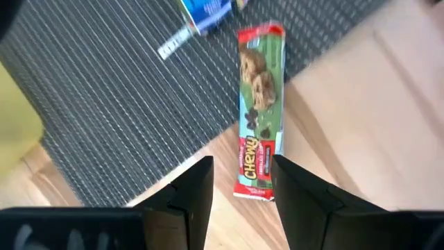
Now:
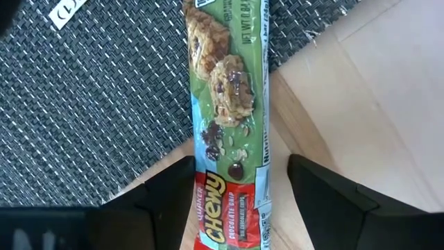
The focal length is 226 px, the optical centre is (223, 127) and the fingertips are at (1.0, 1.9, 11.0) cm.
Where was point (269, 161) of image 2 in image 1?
[284, 129]
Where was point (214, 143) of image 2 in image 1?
[252, 119]
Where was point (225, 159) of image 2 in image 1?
[259, 127]
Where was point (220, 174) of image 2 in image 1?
[255, 136]
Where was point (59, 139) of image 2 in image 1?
[154, 123]
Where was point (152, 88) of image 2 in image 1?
[216, 92]
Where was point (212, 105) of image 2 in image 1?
[252, 99]
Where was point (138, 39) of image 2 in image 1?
[209, 64]
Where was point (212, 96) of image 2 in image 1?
[253, 93]
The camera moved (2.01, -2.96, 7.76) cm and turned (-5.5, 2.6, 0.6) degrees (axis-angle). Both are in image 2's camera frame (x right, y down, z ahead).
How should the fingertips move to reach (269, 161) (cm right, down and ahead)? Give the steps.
Same point in image 1: (284, 129)
Lens distortion: small
Corrected for the turn = (284, 129) rotated by (5.5, -2.6, -0.6) degrees = (273, 107)
Disparity in y = 107 - 161 = -54 px
Pixels from centre = 107 - 127 = -20 px
Depth = (focal length · move down - pixels from centre · move ahead) / disparity = (226 · (-2.96) - (-20) · 7.76) / (-54) = (-668.96 - (-155.2)) / (-54) = -513.76 / (-54) = 9.5 cm
Right of the camera = (x - centre x) · depth / focal length = (269 - 223) · 9.5 / 226 = 1.9 cm
Down from the camera = (y - centre y) · depth / focal length = (161 - 127) · 9.5 / 226 = 1.4 cm
From the fingertips = (right, down, depth) - fingertips = (1.9, 1.4, 9.5) - (1.0, 1.9, 11.0) = (0.9, -0.5, -1.5) cm
Between the fingers? yes
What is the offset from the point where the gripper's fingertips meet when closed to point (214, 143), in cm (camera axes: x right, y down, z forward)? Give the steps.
Same point in image 1: (252, 119)
Lens distortion: small
Corrected for the turn = (252, 119) rotated by (5.5, -2.6, -0.6) degrees = (242, 97)
Disparity in y = 97 - 143 = -46 px
Pixels from centre = 97 - 127 = -30 px
Depth = (focal length · move down - pixels from centre · move ahead) / disparity = (226 · (-2.96) - (-30) · 7.76) / (-46) = (-668.96 - (-232.8)) / (-46) = -436.16 / (-46) = 9.5 cm
Right of the camera = (x - centre x) · depth / focal length = (214 - 223) · 9.5 / 226 = -0.4 cm
Down from the camera = (y - centre y) · depth / focal length = (143 - 127) · 9.5 / 226 = 0.7 cm
From the fingertips = (right, down, depth) - fingertips = (-0.4, 0.7, 9.5) - (1.0, 1.9, 11.0) = (-1.4, -1.2, -1.5) cm
Between the fingers? maybe
